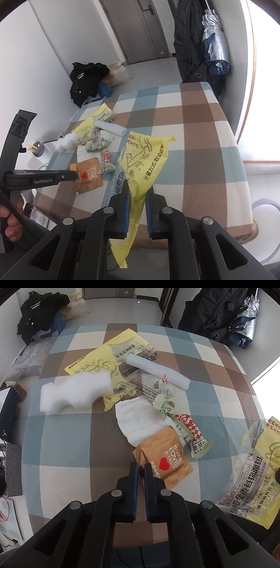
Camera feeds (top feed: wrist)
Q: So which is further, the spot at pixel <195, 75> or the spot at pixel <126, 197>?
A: the spot at pixel <195, 75>
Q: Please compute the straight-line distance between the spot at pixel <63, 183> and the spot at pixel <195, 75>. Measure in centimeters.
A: 49.0 cm
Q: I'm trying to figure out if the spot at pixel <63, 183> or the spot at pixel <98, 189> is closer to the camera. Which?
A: the spot at pixel <98, 189>
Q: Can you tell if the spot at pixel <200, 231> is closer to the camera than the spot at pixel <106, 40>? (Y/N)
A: Y
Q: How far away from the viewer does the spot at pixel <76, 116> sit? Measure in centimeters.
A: 43.2 cm
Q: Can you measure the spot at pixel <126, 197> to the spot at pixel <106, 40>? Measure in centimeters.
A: 249.9 cm
